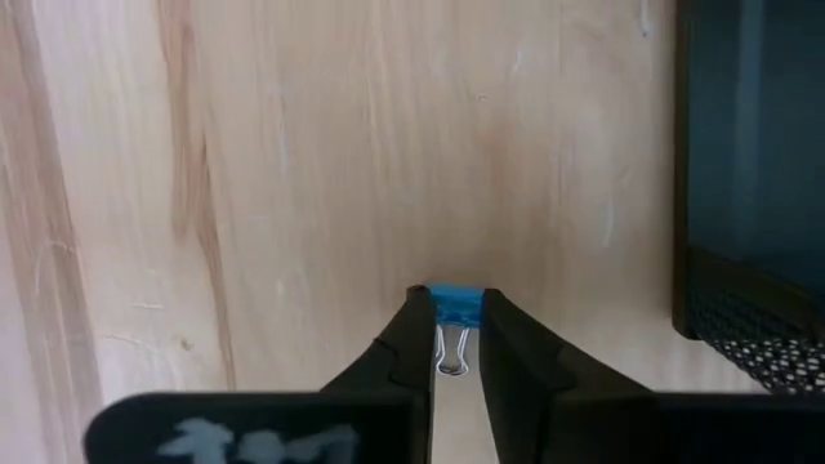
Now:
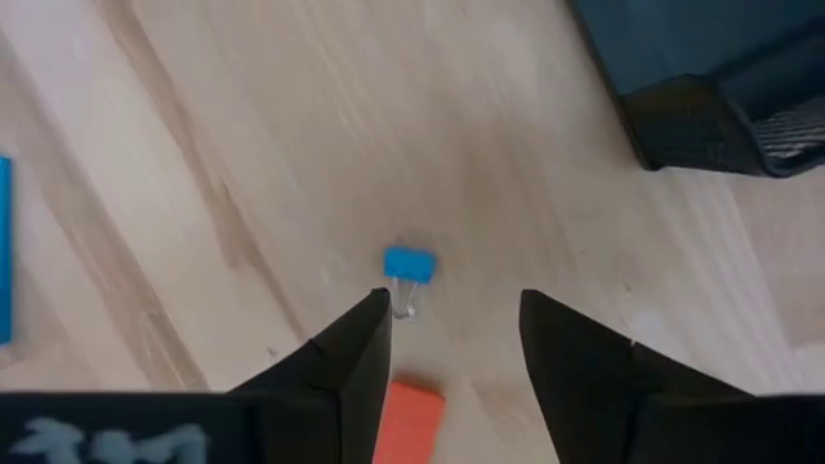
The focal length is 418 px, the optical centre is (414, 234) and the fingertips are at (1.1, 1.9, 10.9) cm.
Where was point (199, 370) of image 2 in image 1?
[90, 328]
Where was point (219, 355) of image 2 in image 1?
[120, 318]
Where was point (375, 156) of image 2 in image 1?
[393, 178]
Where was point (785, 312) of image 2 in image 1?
out of view
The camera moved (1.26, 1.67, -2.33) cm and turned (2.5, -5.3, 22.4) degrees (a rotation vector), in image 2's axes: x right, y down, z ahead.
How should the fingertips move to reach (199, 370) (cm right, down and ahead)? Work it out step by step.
In image 1: (90, 328)
Lens distortion: small
Corrected for the turn = (90, 328) rotated by (-2.5, 5.3, -22.4) degrees = (202, 446)
Parallax in y = 446 - 370 = 76 px
Pixels from centre = 446 - 234 = 212 px
Depth = (focal length * move down - pixels from centre * move ahead) / parallax = (418 * 1.67 - 212 * (-2.33)) / 76 = (698.06 - (-493.96)) / 76 = 1192.02 / 76 = 15.7 cm
Right of the camera: about -8.2 cm
Down from the camera: about 5.2 cm
From the fingertips = (right, down, depth) - fingertips = (-8.2, 5.2, 15.7) - (1.1, 1.9, 10.9) = (-9.3, 3.3, 4.8) cm
Would closing now pinch that exact spot? no
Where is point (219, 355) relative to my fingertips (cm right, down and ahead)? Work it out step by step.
In image 1: (120, 318)
Lens distortion: small
Corrected for the turn = (120, 318) rotated by (-2.5, 5.3, -22.4) degrees = (224, 427)
Parallax in y = 427 - 355 = 72 px
Pixels from centre = 427 - 234 = 193 px
Depth = (focal length * move down - pixels from centre * move ahead) / parallax = (418 * 1.67 - 193 * (-2.33)) / 72 = (698.06 - (-449.69)) / 72 = 1147.75 / 72 = 15.9 cm
Right of the camera = (x - centre x) * depth / focal length = (219 - 414) * 15.9 / 418 = -7.4 cm
Down from the camera = (y - centre y) * depth / focal length = (355 - 234) * 15.9 / 418 = 4.6 cm
From the fingertips = (right, down, depth) - fingertips = (-7.4, 4.6, 15.9) - (1.1, 1.9, 10.9) = (-8.5, 2.7, 5.0) cm
Would closing now pinch that exact spot? no
